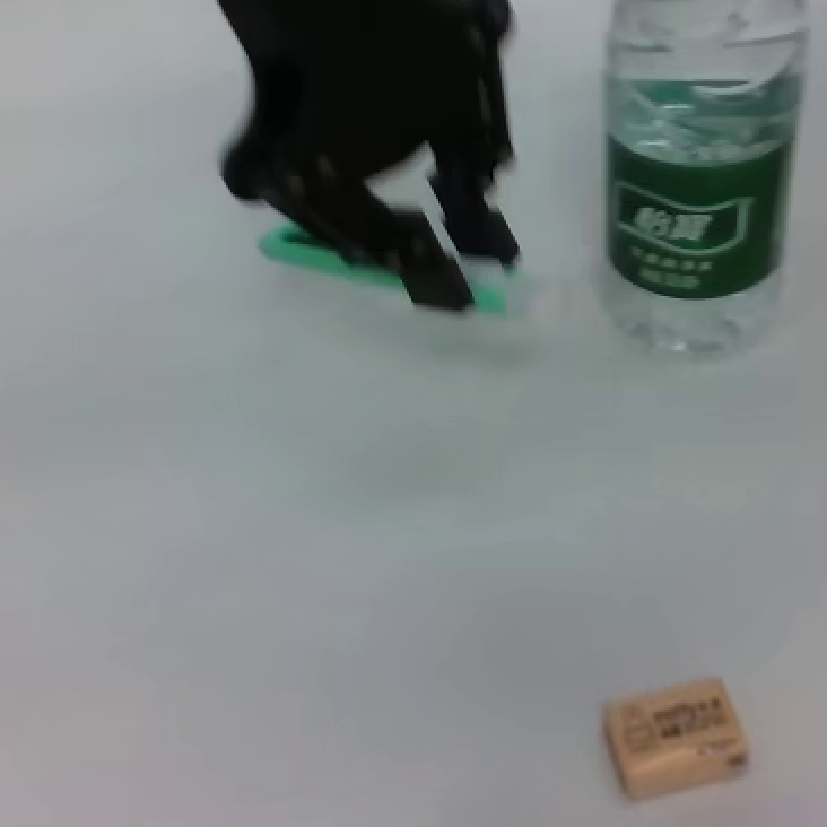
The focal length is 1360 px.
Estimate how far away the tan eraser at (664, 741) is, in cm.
34.8
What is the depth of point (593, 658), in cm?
37.7
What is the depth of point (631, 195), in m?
0.43
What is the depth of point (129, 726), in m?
0.37
